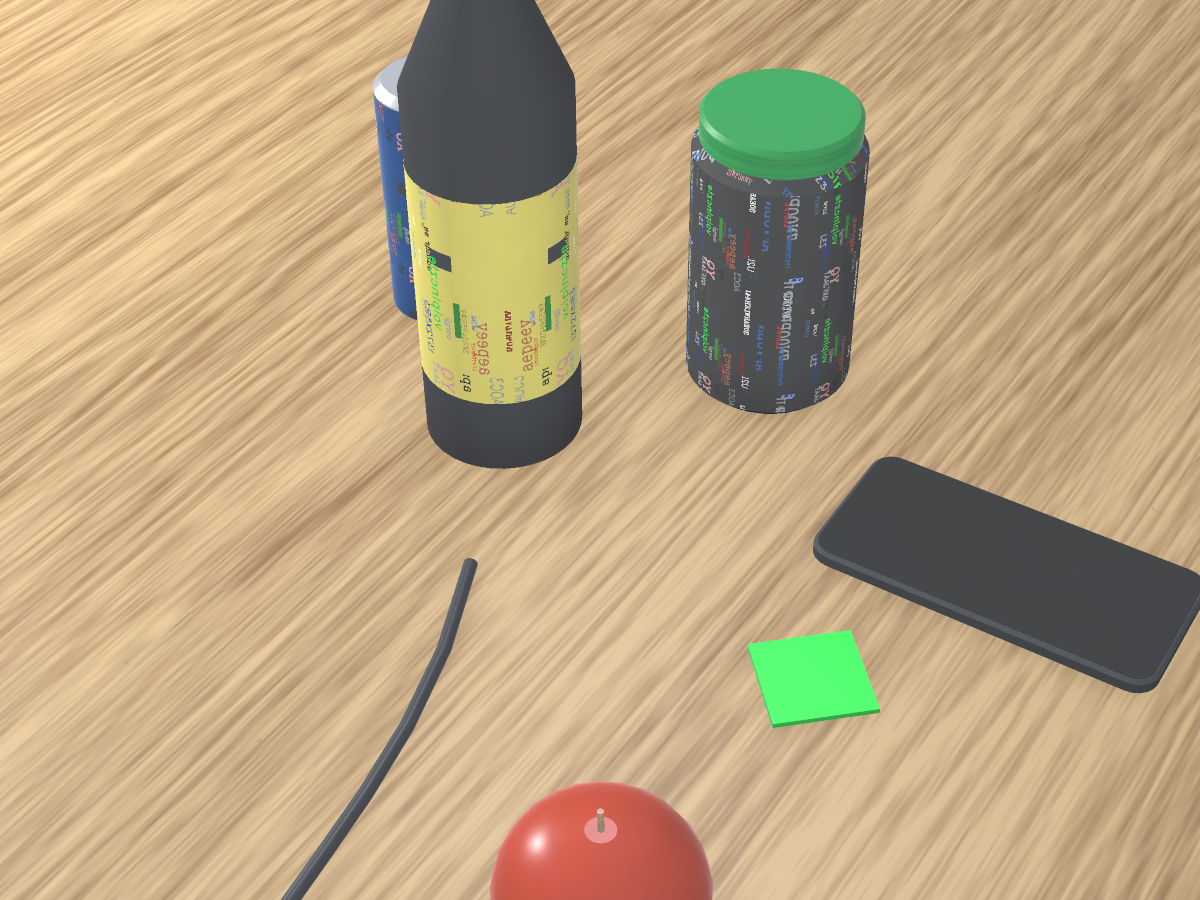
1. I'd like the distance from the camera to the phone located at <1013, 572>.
The depth is 0.852 m.
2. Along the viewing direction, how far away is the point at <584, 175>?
1.107 m or so.
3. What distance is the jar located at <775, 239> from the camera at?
The jar located at <775, 239> sits about 0.872 m away.
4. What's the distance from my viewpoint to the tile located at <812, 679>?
Maybe 0.814 m.
